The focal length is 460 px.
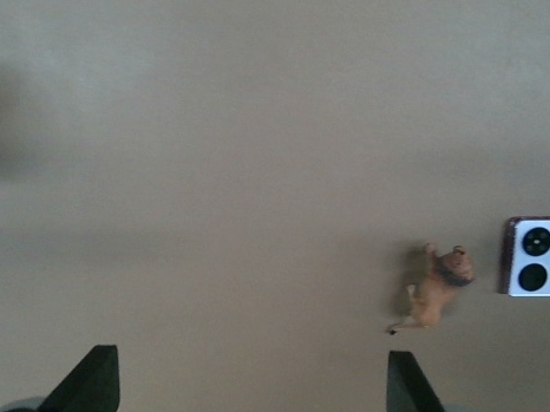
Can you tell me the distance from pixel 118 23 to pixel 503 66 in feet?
1.253

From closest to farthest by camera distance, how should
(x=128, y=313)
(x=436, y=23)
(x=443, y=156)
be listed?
(x=436, y=23)
(x=443, y=156)
(x=128, y=313)

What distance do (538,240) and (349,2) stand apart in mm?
307

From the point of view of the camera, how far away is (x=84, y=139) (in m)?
0.476

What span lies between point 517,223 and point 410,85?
0.182 m

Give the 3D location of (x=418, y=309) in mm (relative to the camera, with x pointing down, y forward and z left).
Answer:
(105, 460, -145)

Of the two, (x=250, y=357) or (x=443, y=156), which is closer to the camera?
(x=443, y=156)

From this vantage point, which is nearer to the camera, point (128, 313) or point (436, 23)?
point (436, 23)

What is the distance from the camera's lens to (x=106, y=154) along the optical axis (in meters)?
0.478

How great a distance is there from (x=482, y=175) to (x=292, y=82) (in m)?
0.219

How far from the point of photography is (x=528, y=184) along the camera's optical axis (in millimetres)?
470

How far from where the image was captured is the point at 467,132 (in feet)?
1.511

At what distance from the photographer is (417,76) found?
0.449 meters

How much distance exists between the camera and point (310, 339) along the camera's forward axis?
0.516m

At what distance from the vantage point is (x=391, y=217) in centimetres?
48.3

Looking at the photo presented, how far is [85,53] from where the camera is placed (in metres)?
0.457

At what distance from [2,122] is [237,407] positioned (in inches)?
16.06

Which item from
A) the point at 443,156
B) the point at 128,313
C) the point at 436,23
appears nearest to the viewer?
the point at 436,23

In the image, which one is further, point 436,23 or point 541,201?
point 541,201

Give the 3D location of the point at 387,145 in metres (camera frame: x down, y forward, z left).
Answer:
(-0.062, 0.466, -0.115)

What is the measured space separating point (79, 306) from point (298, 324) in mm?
247

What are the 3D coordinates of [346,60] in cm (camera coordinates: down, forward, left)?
(-14.3, 44.9, -7.0)

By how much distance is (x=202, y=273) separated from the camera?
50.3 cm
